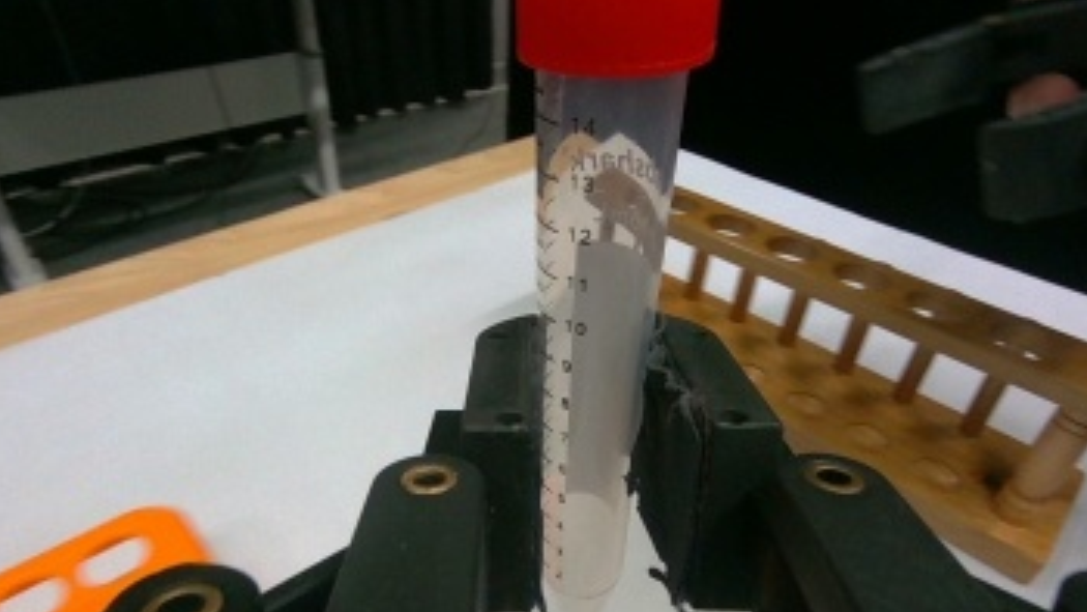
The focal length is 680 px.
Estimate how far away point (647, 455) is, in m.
0.094
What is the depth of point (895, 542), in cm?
6.1
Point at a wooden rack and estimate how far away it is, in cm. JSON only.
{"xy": [986, 483], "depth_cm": 28.1}
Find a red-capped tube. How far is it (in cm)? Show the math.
Pixel: (604, 26)
Edge pixels: (520, 27), (715, 27)
Size in pixels = 715 - 520 = 195 px
Physical size ≈ 1.9 cm
Distance from the camera = focal length × physical size / size in pixels = 680 × 1.9 / 195 = 6.6 cm
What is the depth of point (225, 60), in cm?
187.2
